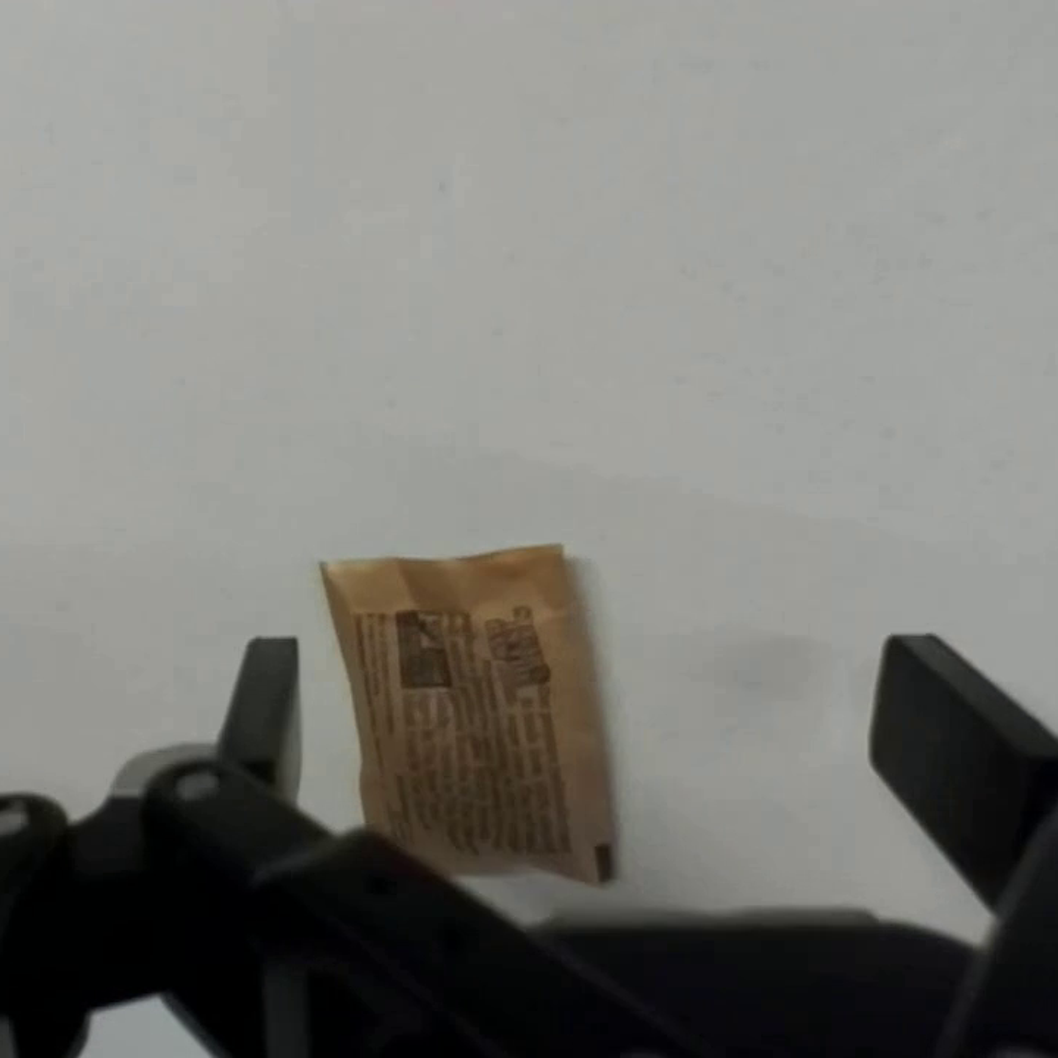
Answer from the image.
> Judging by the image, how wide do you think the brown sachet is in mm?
46 millimetres
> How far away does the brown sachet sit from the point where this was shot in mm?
200 millimetres
